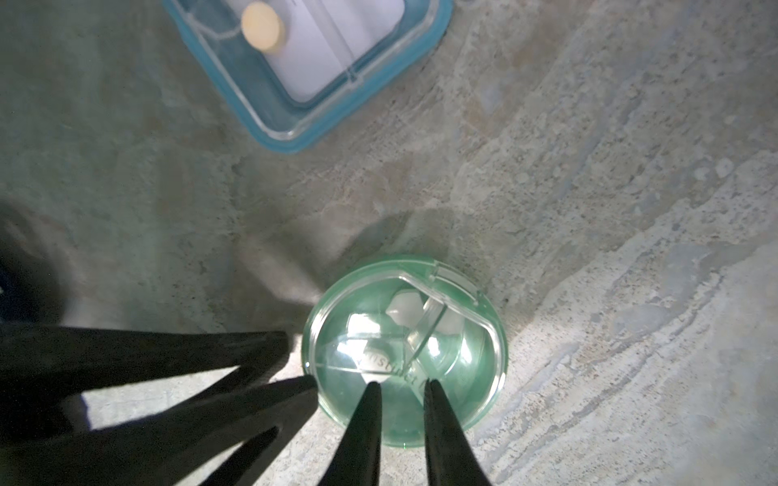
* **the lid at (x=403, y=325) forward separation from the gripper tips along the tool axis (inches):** 0.7
